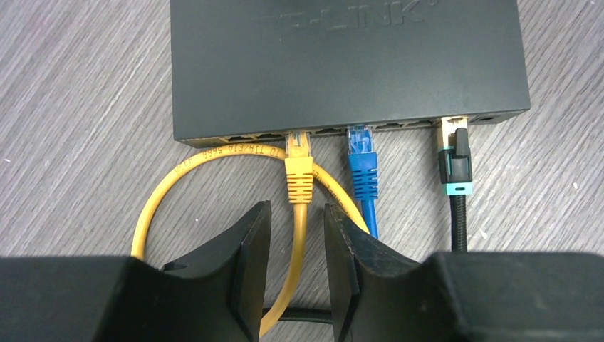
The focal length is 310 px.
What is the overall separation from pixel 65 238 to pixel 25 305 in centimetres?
17.6

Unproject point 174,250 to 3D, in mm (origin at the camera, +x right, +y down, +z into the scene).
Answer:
(-68, 42, 164)

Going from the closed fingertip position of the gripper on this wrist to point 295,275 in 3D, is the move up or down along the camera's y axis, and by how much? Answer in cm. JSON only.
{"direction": "down", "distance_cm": 3.0}

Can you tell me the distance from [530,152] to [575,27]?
0.223ft

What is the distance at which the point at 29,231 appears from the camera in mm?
173

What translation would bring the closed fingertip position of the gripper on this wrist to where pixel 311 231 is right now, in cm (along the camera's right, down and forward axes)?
(0.8, 1.2, 0.9)

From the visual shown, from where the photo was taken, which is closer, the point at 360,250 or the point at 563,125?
the point at 360,250

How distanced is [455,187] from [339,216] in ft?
0.191

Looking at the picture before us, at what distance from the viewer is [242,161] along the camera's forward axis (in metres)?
0.164

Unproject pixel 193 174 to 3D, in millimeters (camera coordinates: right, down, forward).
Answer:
(-59, 1, 166)

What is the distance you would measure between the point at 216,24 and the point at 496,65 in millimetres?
129

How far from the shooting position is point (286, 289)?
0.144 metres

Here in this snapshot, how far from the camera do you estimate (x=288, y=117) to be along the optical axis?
0.139 meters

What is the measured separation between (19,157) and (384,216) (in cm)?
21.0

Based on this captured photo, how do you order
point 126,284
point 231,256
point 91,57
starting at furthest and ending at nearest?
point 91,57
point 231,256
point 126,284

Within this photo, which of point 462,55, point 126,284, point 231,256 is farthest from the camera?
point 462,55

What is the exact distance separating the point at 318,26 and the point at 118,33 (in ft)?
0.399

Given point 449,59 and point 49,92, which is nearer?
point 449,59

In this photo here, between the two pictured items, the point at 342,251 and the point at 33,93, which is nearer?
the point at 342,251

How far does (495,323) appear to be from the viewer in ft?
0.097

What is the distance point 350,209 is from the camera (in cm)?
14.5

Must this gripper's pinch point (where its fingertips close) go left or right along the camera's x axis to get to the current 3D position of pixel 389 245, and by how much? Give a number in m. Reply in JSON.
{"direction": "right", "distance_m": 0.047}

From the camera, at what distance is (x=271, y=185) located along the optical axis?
16.2cm

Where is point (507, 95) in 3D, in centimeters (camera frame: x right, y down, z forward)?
(8.9, -3.3, 13.2)

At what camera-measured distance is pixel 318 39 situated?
0.140 meters

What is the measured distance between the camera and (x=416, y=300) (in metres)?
0.039

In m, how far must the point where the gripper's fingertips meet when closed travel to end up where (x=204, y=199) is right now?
0.052
